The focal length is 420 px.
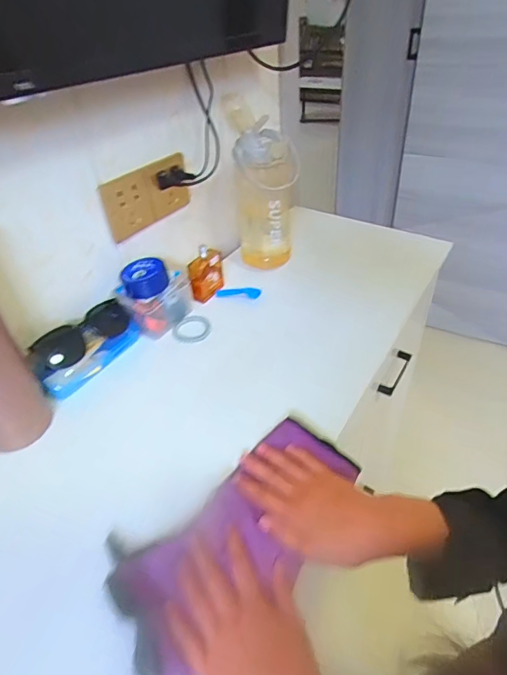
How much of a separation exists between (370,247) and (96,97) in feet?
2.00

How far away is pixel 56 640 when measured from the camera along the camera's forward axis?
0.51 metres

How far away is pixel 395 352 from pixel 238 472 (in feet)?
1.35

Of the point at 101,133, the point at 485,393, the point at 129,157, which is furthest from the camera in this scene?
the point at 485,393

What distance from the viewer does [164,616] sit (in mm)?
384

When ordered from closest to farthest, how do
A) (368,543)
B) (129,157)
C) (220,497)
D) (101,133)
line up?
(368,543) < (220,497) < (101,133) < (129,157)

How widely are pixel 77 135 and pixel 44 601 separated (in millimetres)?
569

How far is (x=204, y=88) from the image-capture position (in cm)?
64.7

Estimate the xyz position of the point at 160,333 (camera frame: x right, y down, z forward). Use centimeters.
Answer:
(-14.4, -0.9, 66.1)

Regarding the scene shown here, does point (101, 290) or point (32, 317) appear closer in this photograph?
point (32, 317)

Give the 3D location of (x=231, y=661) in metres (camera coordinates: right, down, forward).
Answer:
(-0.016, 0.243, 0.341)

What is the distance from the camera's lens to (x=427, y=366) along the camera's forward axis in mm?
1966

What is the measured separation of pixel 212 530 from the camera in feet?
1.40

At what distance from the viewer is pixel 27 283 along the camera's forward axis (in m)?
0.56

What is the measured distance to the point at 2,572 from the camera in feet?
1.68

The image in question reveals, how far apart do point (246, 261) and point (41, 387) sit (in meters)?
0.42

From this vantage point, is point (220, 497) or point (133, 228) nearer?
point (220, 497)

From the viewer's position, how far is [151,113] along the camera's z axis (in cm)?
62.1

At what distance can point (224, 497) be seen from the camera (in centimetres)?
44.5

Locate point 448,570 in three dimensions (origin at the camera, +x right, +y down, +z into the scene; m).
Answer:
(0.175, 0.207, 0.396)

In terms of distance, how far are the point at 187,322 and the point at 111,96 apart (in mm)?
346

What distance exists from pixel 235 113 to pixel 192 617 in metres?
0.73

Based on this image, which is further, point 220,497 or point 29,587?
point 29,587
